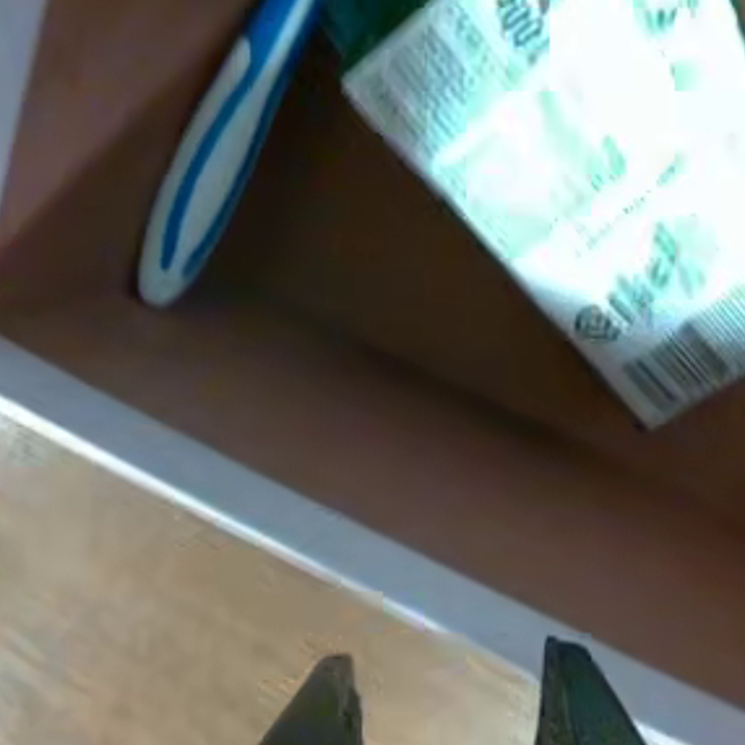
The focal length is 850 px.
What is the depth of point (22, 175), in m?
0.11
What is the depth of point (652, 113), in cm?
13.2
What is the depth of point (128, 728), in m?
0.23
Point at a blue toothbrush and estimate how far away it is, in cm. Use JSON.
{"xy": [225, 134], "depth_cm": 13.9}
